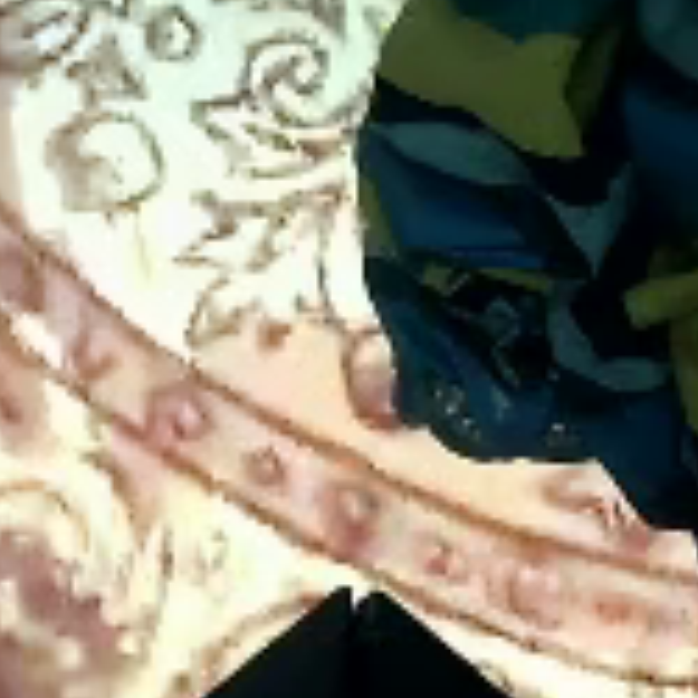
Checking: how far is the spot at (164, 427) from my camera right now?
37.8 cm

Quick one: depth of the spot at (304, 388)?
38.3 cm

How far does the camera sit from the spot at (594, 633)?
37.7 cm

The spot at (254, 533) — depth?
37.4 cm

Compute the depth of the spot at (58, 628) in camera coordinates.
36.5 cm

How far off is the spot at (270, 259) from whoever took this picture?
38.9 cm

